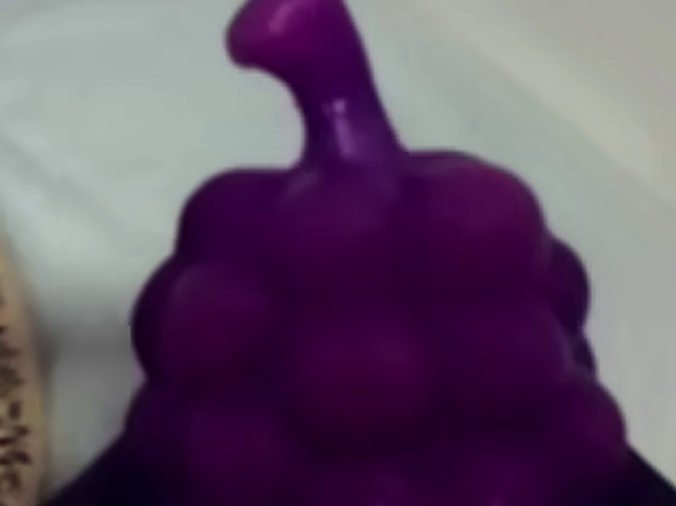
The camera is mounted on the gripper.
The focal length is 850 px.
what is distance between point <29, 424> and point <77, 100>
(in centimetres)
16.3 cm
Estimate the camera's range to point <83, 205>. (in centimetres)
39.2 cm
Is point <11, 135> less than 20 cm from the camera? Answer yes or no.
No
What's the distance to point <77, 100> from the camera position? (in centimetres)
40.8 cm
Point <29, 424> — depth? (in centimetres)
34.5 cm
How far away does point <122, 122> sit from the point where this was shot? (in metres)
0.410 m
